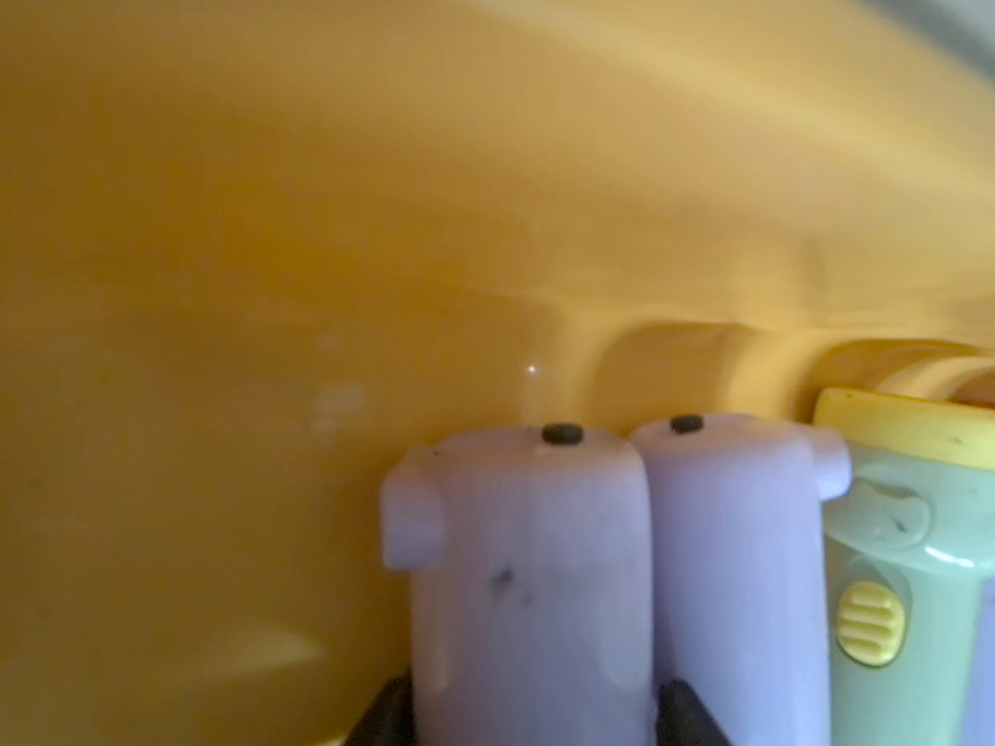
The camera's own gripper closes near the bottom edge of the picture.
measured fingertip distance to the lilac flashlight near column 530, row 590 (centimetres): 3.4
